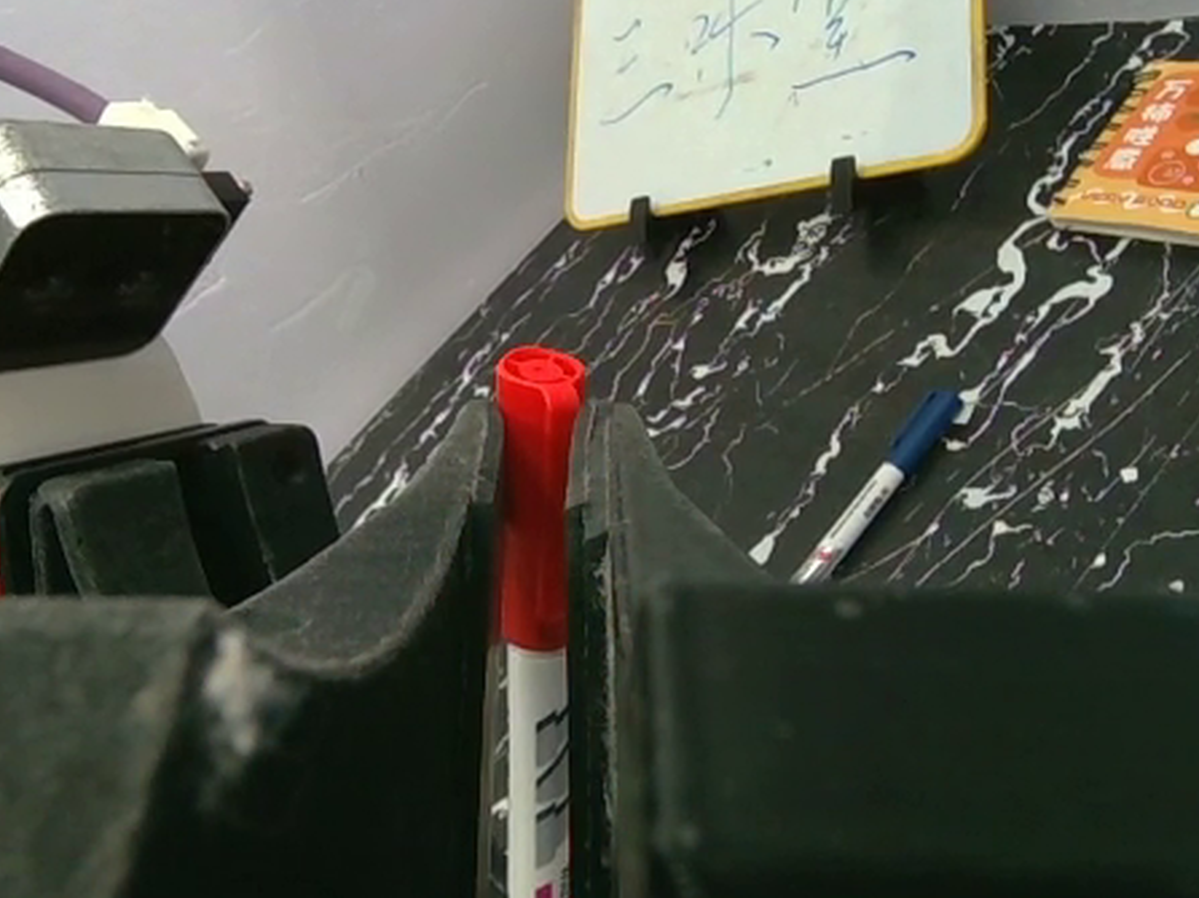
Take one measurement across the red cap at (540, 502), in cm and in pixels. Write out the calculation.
True span ≈ 4.2 cm
Edge pixels: (540, 349), (540, 650)
Span in pixels = 650 - 349 = 301 px
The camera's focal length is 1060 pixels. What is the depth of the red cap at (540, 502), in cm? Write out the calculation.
Distance = focal length · true span / span in pixels = 1060 · 4.2 / 301 = 14.8 cm
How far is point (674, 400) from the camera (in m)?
0.564
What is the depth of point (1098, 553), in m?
0.361
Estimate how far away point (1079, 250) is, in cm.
46.5
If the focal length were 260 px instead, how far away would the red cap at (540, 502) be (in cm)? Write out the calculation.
Distance = focal length · true span / span in pixels = 260 · 4.2 / 301 = 3.6 cm
